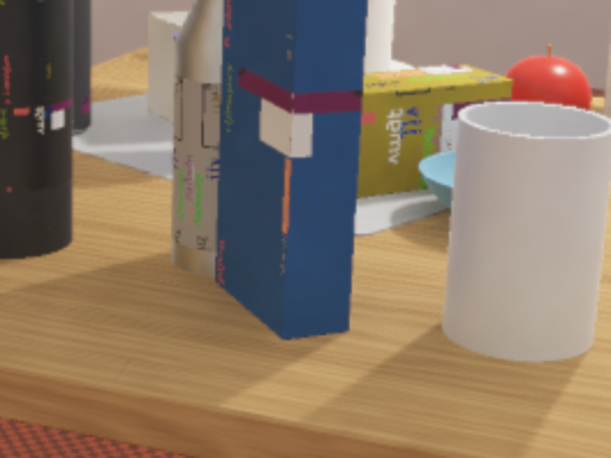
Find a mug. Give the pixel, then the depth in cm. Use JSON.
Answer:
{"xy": [526, 230], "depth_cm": 71.9}

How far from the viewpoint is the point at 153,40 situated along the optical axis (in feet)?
3.878

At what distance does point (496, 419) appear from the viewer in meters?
0.672

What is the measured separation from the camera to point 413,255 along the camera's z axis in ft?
2.919

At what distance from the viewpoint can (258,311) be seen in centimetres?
77.5

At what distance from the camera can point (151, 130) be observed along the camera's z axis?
1.144 m

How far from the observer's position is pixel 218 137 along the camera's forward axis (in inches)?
32.00

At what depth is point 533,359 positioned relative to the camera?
2.427ft

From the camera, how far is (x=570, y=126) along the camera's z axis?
2.535 ft
